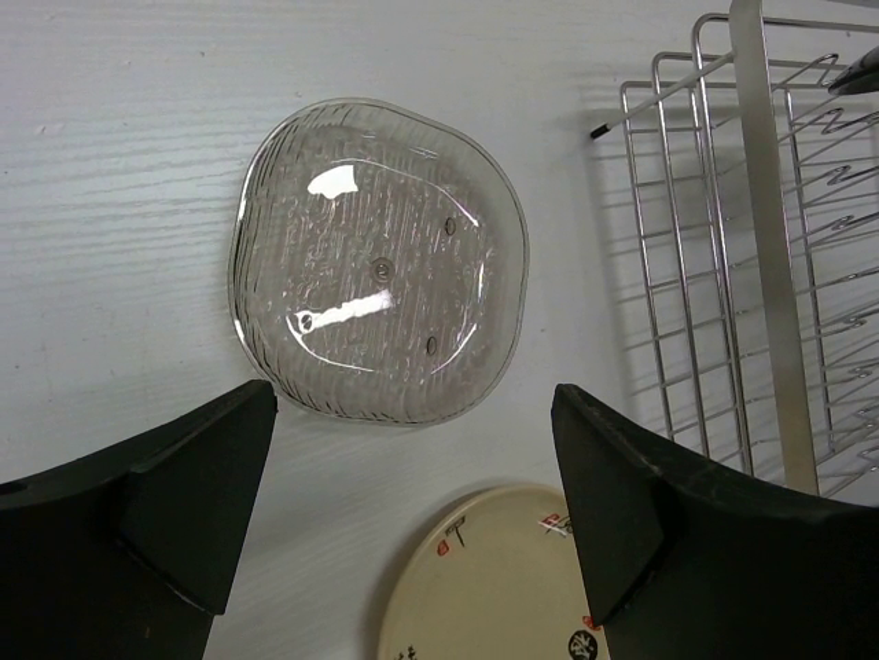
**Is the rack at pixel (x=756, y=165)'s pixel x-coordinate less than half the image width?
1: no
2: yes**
1: no

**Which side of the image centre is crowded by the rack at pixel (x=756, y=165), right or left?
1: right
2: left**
1: right

